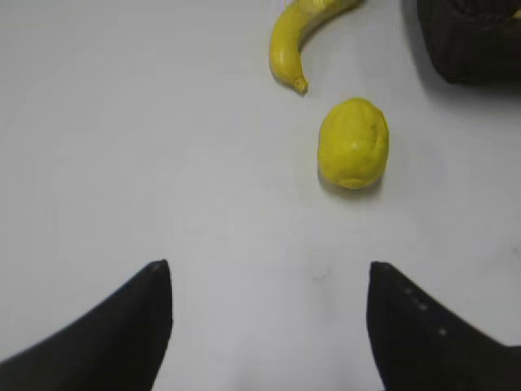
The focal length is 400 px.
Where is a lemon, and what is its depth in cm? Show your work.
Location: (353, 142)
Endpoints: (348, 187), (359, 97)
Span in pixels = sqrt((359 - 348)^2 + (187 - 97)^2) = 91 px
Real span ≈ 8.3 cm
Distance = focal length * real span / span in pixels = 400 * 8.3 / 91 = 36.5 cm
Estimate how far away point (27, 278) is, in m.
0.366
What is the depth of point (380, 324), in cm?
10.8
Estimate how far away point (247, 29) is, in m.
0.524
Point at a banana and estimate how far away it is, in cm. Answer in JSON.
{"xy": [303, 15], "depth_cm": 48.0}
